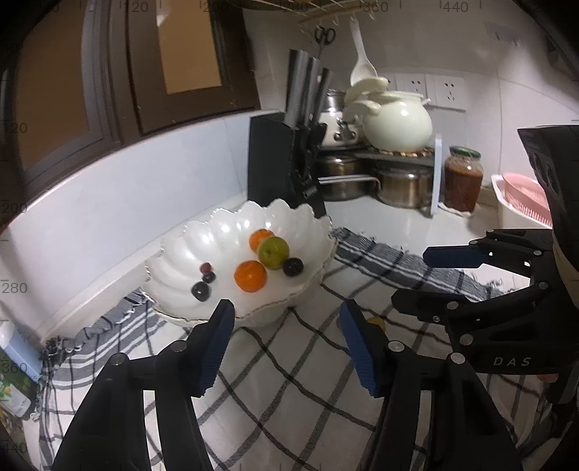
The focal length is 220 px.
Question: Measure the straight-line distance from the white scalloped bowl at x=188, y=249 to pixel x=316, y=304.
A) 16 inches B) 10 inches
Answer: B

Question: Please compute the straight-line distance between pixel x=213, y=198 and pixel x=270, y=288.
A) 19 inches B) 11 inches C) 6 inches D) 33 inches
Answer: B

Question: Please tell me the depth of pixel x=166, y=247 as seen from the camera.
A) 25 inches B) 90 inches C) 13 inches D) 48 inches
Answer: C

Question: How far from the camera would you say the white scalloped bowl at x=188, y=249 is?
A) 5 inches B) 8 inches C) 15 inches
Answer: C

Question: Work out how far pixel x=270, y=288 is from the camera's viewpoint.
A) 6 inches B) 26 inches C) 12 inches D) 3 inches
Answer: C

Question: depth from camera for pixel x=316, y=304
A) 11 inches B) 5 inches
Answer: A

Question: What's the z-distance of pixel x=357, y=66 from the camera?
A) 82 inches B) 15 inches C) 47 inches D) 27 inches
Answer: B

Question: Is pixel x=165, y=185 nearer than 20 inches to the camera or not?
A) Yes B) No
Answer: A

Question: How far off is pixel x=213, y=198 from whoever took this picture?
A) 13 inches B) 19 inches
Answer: B

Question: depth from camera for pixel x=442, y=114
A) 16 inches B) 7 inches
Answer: A

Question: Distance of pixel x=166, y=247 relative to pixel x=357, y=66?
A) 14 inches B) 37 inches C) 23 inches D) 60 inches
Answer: C

